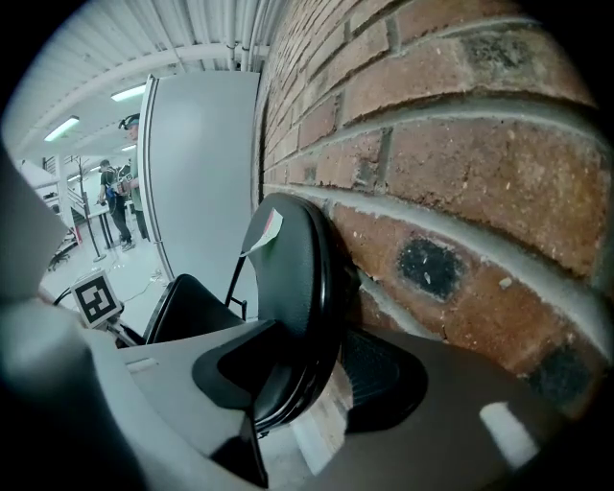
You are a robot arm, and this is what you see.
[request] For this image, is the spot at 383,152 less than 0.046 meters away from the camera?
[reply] no
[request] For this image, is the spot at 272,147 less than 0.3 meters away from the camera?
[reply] no
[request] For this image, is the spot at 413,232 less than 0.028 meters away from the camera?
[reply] no
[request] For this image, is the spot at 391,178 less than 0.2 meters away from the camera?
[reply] yes
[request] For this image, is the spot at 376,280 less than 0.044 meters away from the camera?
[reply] no
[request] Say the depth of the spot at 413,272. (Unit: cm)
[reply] roughly 7.0 centimeters
